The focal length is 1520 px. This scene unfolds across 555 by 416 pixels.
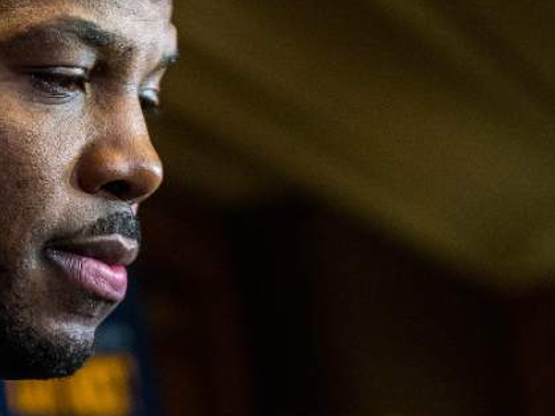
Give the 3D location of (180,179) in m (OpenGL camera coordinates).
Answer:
(-0.32, 0.09, -5.02)

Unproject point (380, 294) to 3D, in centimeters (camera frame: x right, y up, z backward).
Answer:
(40, -34, -595)

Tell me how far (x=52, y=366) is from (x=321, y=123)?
4.17m

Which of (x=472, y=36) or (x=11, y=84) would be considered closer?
(x=11, y=84)

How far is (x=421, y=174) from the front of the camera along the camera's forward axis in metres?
5.97

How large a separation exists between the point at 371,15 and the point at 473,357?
9.21 feet

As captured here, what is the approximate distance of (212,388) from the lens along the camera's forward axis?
517cm

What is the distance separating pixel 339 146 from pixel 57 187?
4.43m

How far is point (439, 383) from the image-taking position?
6376 millimetres

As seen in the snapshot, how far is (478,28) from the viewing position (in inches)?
180

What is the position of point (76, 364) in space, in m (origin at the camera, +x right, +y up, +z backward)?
(-0.13, -0.10, -0.98)

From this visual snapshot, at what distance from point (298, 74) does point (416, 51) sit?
37 centimetres

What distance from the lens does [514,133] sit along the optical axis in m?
5.67

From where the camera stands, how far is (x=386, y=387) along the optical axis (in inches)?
224

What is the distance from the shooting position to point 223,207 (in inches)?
212

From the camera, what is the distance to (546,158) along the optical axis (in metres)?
6.01

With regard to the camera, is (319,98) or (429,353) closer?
(319,98)

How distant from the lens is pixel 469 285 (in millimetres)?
7047

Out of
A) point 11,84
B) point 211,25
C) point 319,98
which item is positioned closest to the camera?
point 11,84

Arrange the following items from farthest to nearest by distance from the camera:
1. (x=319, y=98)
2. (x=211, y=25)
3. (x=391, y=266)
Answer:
(x=391, y=266)
(x=319, y=98)
(x=211, y=25)

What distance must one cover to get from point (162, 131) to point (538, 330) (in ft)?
10.6

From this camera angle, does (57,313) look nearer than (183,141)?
Yes

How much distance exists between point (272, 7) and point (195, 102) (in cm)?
42
